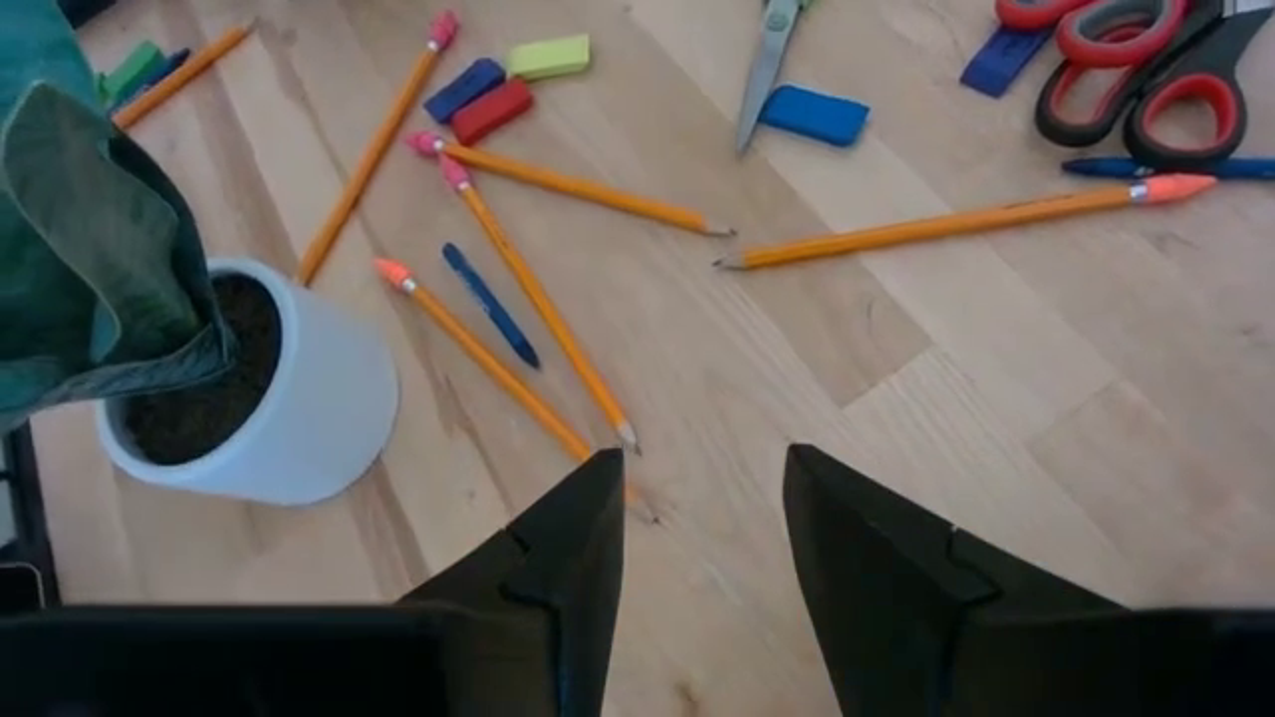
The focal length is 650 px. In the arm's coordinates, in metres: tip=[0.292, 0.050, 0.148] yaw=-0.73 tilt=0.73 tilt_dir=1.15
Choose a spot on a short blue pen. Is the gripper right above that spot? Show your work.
Short blue pen: pixel (491, 305)
Where the gripper would land: (773, 534)
Offset right in the image ≈ -0.129 m
Offset up in the image ≈ 0.110 m
Image right, in the arm's axes = (cos(yaw), sin(yaw)) = (cos(-0.73), sin(-0.73)) = (0.745, -0.667)
Image up, in the arm's axes = (-sin(yaw), cos(yaw)) = (0.667, 0.745)
Move = offset right × image right + offset up × image up = -0.129 × (0.745, -0.667) + 0.110 × (0.667, 0.745) = (-0.023, 0.168) m
Target = tip + move = (0.292, 0.050) + (-0.023, 0.168) = (0.269, 0.218) m
Length of the move = √((-0.023)² + 0.168²) = 0.170 m
Lined up (within 0.02 m)? 0.170 ≥ 0.02, so no
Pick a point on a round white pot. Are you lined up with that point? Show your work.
Round white pot: pixel (283, 407)
Where the gripper would land: (773, 534)
Offset right in the image ≈ -0.179 m
Offset up in the image ≈ 0.045 m
Image right, in the arm's axes = (cos(yaw), sin(yaw)) = (cos(-0.73), sin(-0.73)) = (0.745, -0.667)
Image up, in the arm's axes = (-sin(yaw), cos(yaw)) = (0.667, 0.745)
Move = offset right × image right + offset up × image up = -0.179 × (0.745, -0.667) + 0.045 × (0.667, 0.745) = (-0.103, 0.153) m
Target = tip + move = (0.292, 0.050) + (-0.103, 0.153) = (0.189, 0.203) m
Length of the move = √((-0.103)² + 0.153²) = 0.184 m
Lined up (within 0.02 m)? 0.184 ≥ 0.02, so no
